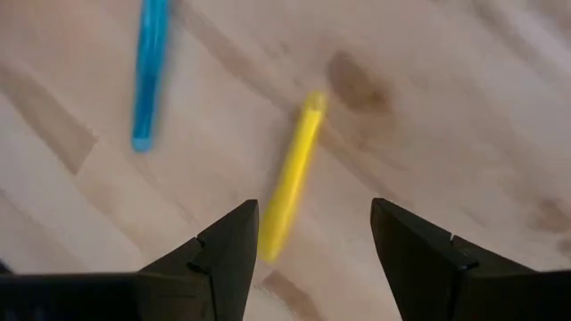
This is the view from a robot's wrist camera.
Q1. In the camera image, which one lacks the other on its right side: the yellow marker located at (278, 218) or the blue marker located at (157, 17)?
A1. the yellow marker

Q2. If this picture were rotated 90 degrees counterclockwise, which of the yellow marker located at (278, 218) or the blue marker located at (157, 17) would be further left?
A2. the blue marker

Q3. If you read the image row by row starting at the bottom edge, which of the yellow marker located at (278, 218) or the blue marker located at (157, 17) comes up first?
A3. the yellow marker

